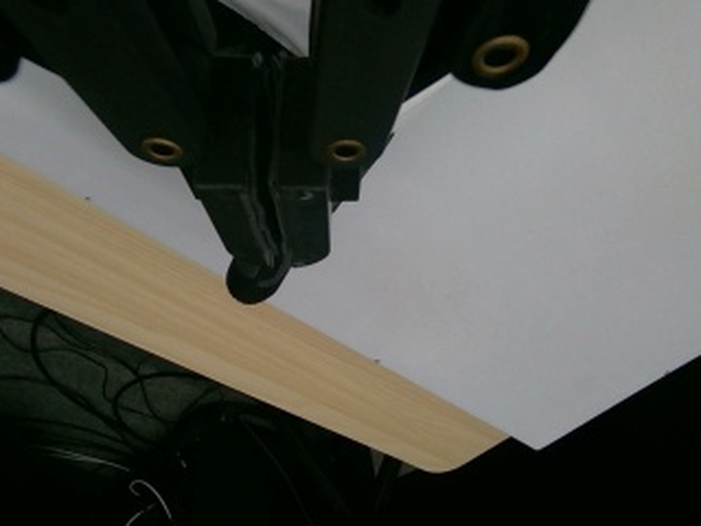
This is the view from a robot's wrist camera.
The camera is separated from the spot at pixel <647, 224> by 0.28 m.
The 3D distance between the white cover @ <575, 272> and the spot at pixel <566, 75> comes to 0.13 m.
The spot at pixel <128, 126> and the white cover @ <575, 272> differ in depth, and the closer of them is the spot at pixel <128, 126>.
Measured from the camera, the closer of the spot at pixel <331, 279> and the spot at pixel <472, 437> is the spot at pixel <331, 279>.
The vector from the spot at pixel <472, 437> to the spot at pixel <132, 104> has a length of 0.44 m.
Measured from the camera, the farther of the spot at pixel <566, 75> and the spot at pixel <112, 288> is the spot at pixel <112, 288>.
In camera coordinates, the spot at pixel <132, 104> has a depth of 0.06 m.
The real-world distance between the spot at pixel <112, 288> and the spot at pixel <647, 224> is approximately 0.32 m.
